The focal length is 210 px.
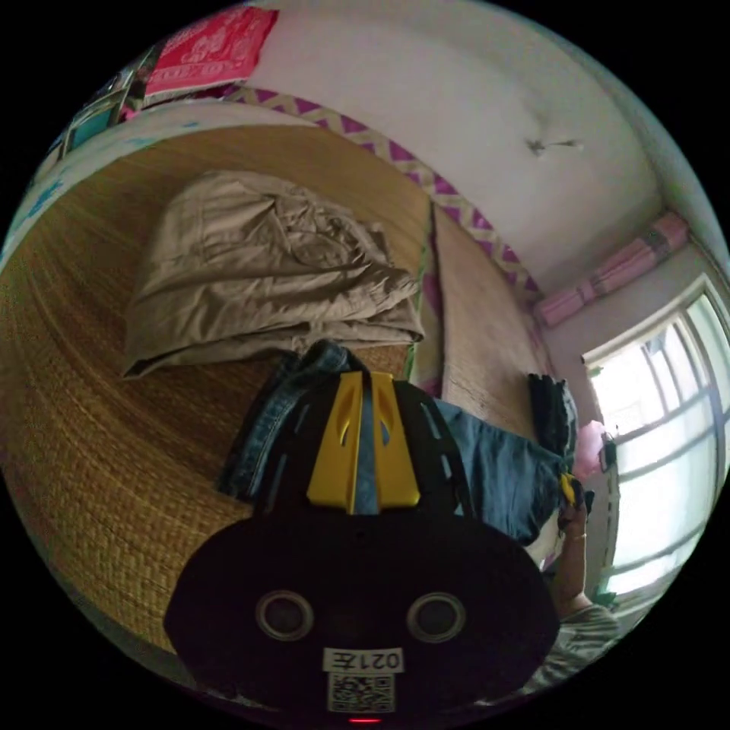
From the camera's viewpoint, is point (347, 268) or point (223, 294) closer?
point (223, 294)

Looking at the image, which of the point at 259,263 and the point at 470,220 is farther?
the point at 470,220

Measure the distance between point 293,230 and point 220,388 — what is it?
0.277 meters

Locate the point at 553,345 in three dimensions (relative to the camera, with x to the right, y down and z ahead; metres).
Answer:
(1.570, -0.224, 1.441)

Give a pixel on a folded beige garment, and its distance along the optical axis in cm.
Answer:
(258, 280), 22.1 cm

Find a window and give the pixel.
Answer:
(654,426)

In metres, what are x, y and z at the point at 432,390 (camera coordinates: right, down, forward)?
(0.127, 0.038, 0.428)

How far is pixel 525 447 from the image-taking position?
0.539 m

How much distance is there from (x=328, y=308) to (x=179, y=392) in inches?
7.94

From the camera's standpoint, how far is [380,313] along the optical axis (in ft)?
1.127

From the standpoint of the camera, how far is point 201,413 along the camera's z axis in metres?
0.180

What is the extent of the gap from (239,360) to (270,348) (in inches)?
1.52

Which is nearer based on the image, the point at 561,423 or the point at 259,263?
the point at 259,263

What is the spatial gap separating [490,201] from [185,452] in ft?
6.585

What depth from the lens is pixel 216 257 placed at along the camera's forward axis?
211 mm

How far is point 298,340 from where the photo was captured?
0.844ft

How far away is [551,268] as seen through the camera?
139.5 cm

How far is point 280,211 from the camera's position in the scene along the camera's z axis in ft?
0.966

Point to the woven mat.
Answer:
[106,426]

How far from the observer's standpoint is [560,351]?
54.38 inches

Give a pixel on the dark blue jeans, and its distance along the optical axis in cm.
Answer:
(497, 471), 40.5 cm
